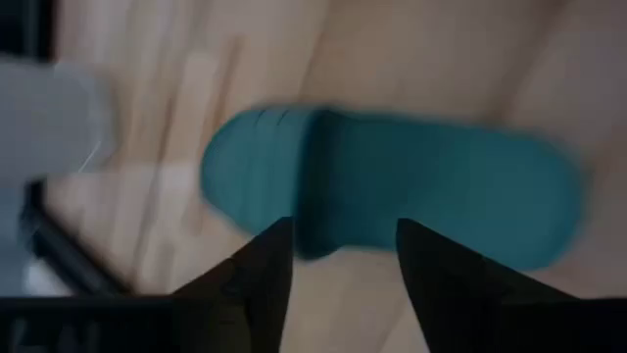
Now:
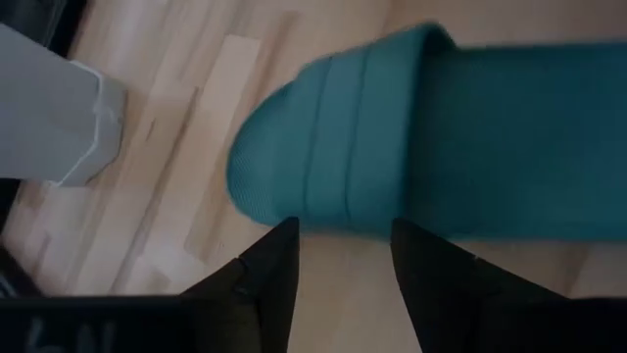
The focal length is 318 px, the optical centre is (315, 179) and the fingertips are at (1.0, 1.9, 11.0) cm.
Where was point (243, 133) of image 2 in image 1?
[209, 150]
